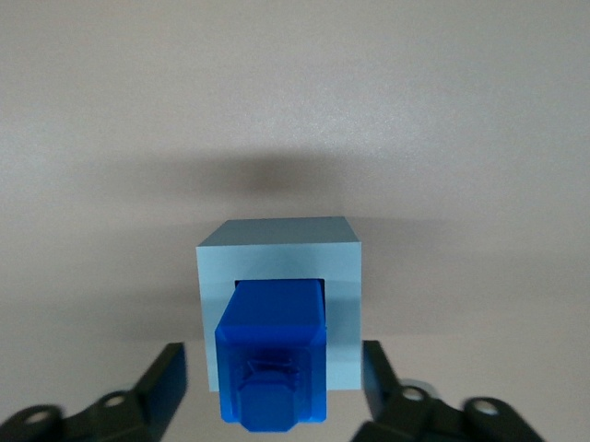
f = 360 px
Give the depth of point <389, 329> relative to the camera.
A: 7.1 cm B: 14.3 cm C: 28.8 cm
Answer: C: 28.8 cm
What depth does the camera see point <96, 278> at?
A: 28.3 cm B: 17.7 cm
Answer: A: 28.3 cm
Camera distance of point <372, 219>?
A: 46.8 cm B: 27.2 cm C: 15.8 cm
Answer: B: 27.2 cm
